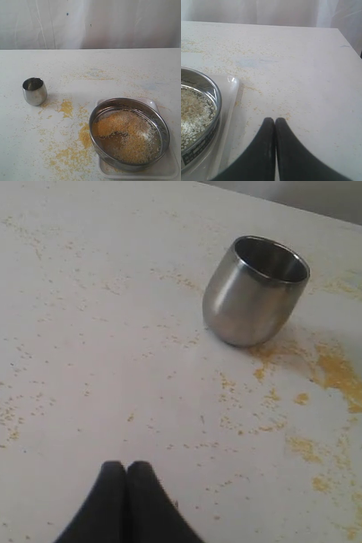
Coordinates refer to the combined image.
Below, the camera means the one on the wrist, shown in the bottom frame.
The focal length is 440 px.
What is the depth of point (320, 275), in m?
0.525
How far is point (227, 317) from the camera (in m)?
0.356
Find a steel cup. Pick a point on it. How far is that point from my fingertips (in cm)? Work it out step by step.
Where the fingertips would meet: at (125, 493), depth ≈ 12.0 cm
Steel cup: at (255, 290), depth ≈ 33.6 cm
Ahead = object depth - fingertip depth = 33.6 - 12.0 = 21.6 cm
Right of the fingertips ≈ 10.1 cm
Down from the fingertips ≈ -9.7 cm
Total distance = √(ahead² + right² + down²) = √(21.6² + 10.1² + (-9.7)²) = 25.7 cm
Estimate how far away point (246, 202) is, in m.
0.637
